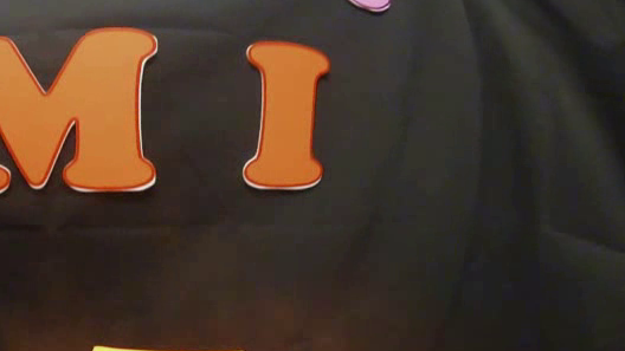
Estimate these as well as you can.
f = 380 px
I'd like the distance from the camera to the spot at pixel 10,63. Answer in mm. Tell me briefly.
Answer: Roughly 477mm from the viewpoint.
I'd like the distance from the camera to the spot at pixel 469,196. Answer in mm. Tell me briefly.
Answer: Roughly 1000mm from the viewpoint.
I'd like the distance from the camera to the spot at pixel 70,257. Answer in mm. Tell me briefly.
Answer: Roughly 560mm from the viewpoint.
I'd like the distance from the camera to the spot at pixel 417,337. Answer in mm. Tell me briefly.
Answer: Roughly 986mm from the viewpoint.
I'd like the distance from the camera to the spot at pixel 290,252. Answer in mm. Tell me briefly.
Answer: Roughly 757mm from the viewpoint.
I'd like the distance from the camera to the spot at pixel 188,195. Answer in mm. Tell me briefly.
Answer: Roughly 650mm from the viewpoint.
